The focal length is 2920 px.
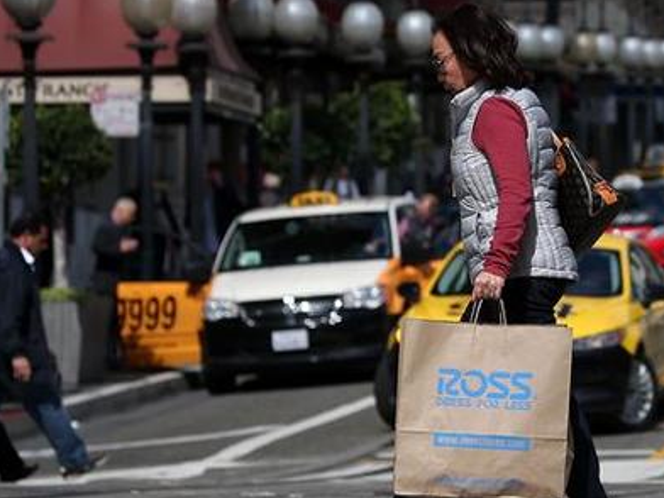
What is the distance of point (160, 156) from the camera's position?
147 feet

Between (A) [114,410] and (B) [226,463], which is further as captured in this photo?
(A) [114,410]

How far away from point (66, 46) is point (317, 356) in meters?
15.3

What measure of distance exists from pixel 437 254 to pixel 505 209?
62.7 feet

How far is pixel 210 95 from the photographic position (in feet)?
122

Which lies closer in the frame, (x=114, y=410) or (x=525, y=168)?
(x=525, y=168)

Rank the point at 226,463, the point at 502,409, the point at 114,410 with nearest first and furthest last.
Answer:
the point at 502,409, the point at 226,463, the point at 114,410

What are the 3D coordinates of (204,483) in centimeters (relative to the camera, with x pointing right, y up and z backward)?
(-80, -147, -1830)

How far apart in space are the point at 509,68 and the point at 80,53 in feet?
102

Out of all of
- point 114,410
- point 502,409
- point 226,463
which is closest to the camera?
point 502,409

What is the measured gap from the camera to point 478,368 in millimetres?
9486

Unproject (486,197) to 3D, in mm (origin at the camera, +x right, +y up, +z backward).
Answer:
(525, 175, -9886)

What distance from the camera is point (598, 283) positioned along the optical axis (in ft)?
74.8

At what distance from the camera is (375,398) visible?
23.3m

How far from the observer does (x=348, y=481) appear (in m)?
18.2

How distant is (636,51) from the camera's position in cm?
6488

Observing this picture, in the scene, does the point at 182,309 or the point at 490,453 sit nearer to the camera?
the point at 490,453

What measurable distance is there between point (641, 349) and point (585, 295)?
75cm

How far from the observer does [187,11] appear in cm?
3341

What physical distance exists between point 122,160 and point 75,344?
17.7 m

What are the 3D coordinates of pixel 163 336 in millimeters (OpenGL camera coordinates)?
(-1679, -869, -29129)

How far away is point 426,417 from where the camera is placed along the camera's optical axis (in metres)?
9.61

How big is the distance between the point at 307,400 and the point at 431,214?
7050 mm
